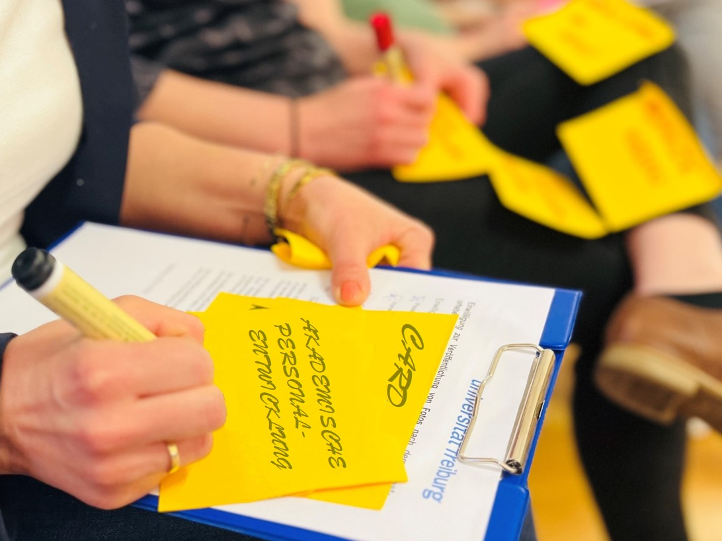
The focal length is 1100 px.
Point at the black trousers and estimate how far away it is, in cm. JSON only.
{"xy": [580, 265], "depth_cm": 104.3}
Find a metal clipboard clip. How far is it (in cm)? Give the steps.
Pixel: (522, 411)
Endpoints: (496, 464), (538, 346)
Size in pixels = √((538 − 496)² + (464 − 346)²) = 125 px
Actual size ≈ 7.4 cm
Depth = focal length × actual size ÷ size in pixels = 1100 × 7.4 ÷ 125 = 65.1 cm
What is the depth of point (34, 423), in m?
0.622
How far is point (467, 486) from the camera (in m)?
0.625
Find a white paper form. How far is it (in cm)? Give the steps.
Pixel: (447, 410)
Endpoints: (61, 245), (504, 449)
Size in pixels = √((504 − 61)² + (449 − 245)²) = 488 px
Actual size ≈ 32.4 cm
Depth = focal length × actual size ÷ size in pixels = 1100 × 32.4 ÷ 488 = 73.0 cm
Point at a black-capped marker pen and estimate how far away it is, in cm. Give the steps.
Pixel: (76, 298)
Endpoints: (15, 260), (145, 341)
Size in pixels = √((145 − 15)² + (341 − 260)²) = 153 px
Actual size ≈ 8.0 cm
Depth = focal length × actual size ÷ size in pixels = 1100 × 8.0 ÷ 153 = 57.5 cm
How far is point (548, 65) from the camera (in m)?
1.163
